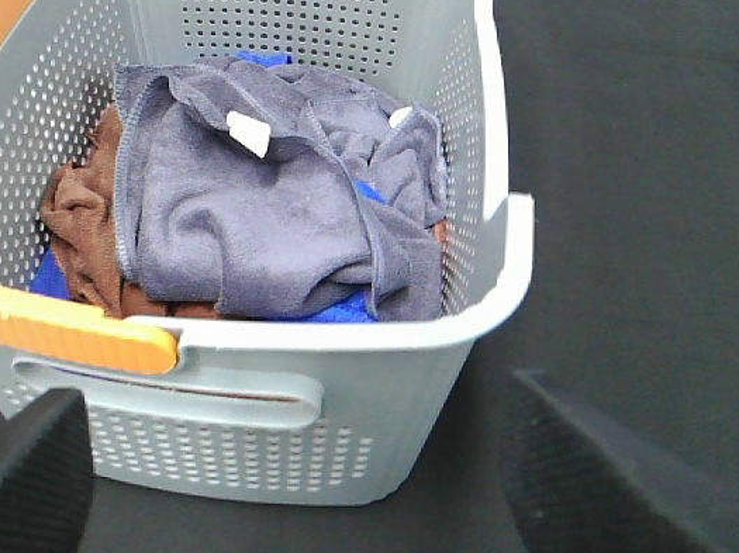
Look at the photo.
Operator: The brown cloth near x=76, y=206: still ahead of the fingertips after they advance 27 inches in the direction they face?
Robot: no
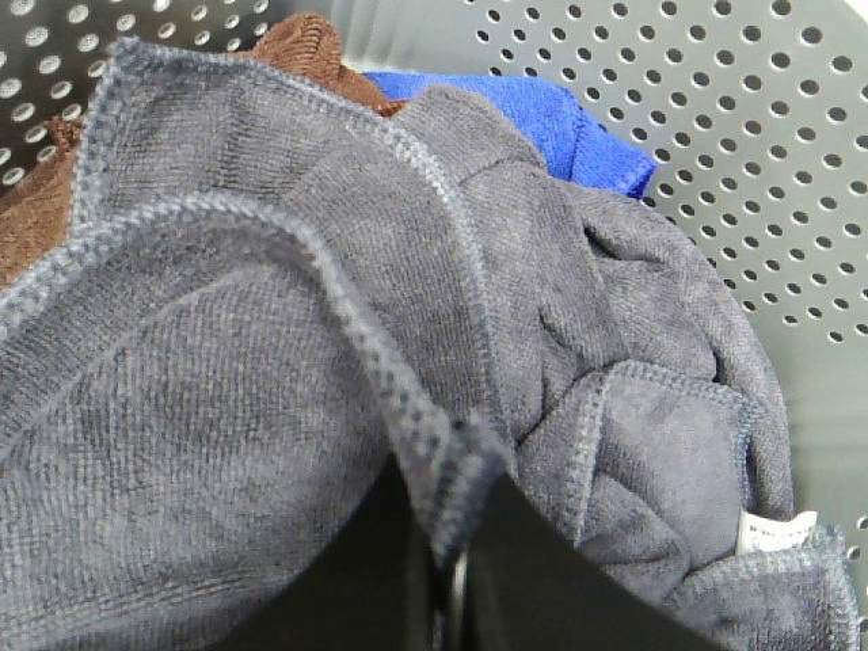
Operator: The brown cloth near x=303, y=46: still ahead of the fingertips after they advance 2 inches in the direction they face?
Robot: yes
